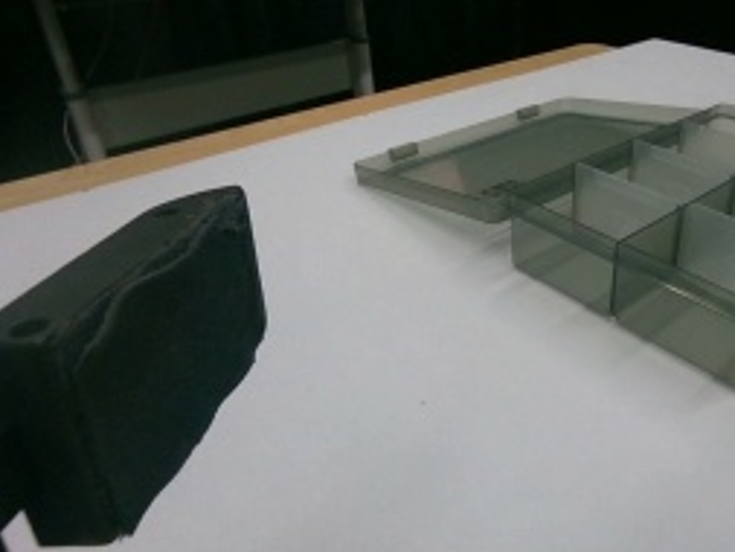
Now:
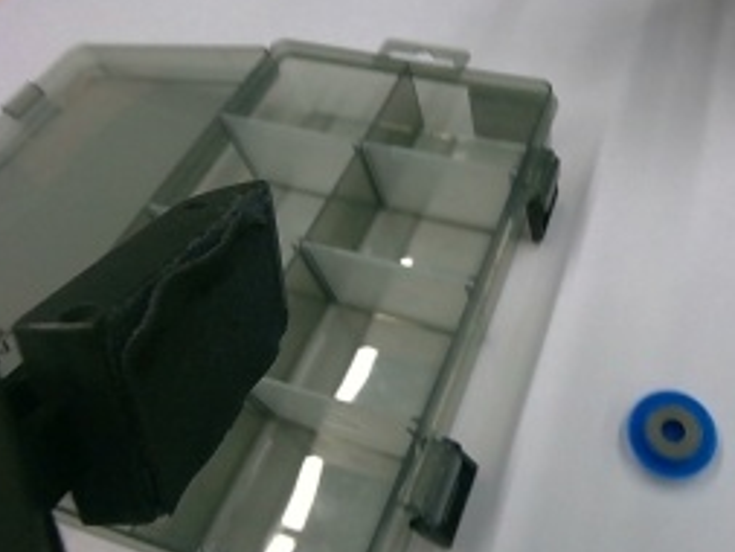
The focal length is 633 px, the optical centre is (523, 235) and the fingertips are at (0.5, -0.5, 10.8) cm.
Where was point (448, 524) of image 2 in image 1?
out of view
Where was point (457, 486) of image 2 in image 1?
out of view
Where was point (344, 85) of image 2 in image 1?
out of view
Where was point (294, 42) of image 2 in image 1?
[733, 107]
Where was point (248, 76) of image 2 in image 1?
[673, 123]
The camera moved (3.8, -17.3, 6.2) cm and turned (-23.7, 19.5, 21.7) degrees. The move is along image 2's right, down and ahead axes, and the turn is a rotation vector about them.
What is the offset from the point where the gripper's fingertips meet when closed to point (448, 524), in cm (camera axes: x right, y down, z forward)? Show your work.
Same point in image 1: out of view, so can't triangulate
Depth: about 19.1 cm
Right of the camera = (x - centre x) * depth / focal length = (448 - 523) * 19.1 / 633 = -2.3 cm
Down from the camera = (y - centre y) * depth / focal length = (524 - 235) * 19.1 / 633 = 8.7 cm
From the fingertips = (right, down, depth) - fingertips = (-2.3, 8.7, 19.1) - (0.5, -0.5, 10.8) = (-2.8, 9.2, 8.3) cm
Between the fingers? no
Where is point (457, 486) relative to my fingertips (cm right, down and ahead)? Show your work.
Same point in image 1: out of view, so can't triangulate
Depth: about 19.4 cm
Right of the camera = (x - centre x) * depth / focal length = (457 - 523) * 19.4 / 633 = -2.0 cm
Down from the camera = (y - centre y) * depth / focal length = (486 - 235) * 19.4 / 633 = 7.7 cm
From the fingertips = (right, down, depth) - fingertips = (-2.0, 7.7, 19.4) - (0.5, -0.5, 10.8) = (-2.5, 8.2, 8.6) cm
Between the fingers? no
